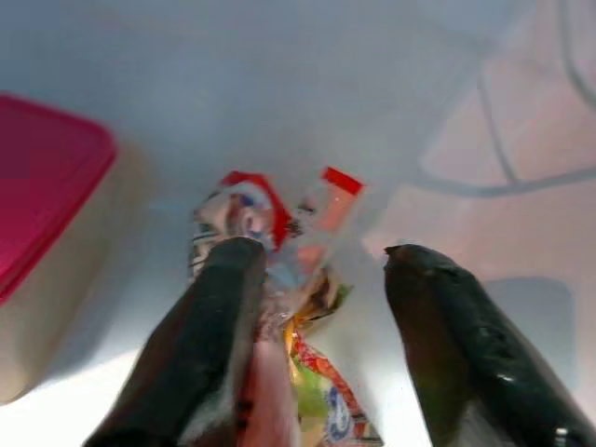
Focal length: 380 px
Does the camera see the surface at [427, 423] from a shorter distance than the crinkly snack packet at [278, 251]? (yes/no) Yes
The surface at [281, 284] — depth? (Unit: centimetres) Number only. 10.9
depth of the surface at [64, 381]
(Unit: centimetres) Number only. 11.9
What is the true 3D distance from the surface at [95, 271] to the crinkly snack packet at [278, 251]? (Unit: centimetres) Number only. 7.3
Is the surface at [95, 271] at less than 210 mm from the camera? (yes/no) Yes
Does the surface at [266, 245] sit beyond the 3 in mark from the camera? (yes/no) Yes
